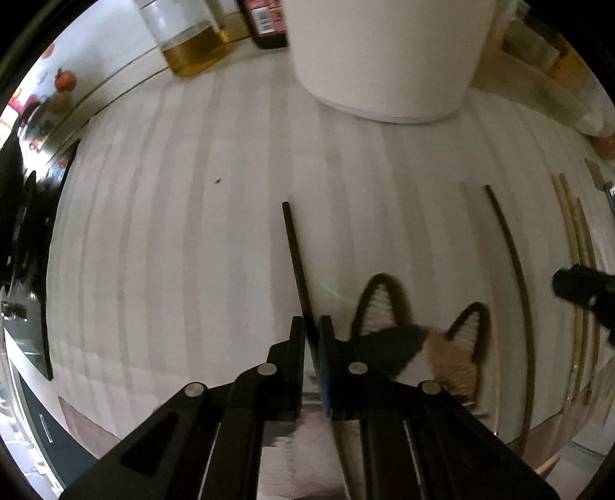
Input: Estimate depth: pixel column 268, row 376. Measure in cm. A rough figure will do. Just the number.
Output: 7
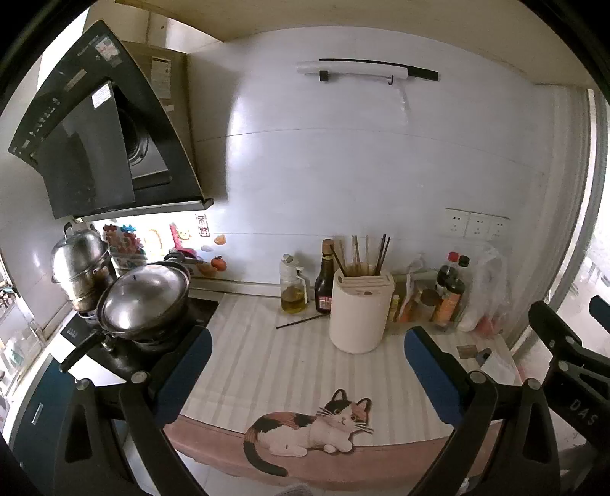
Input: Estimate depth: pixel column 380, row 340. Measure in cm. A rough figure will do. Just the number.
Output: 58
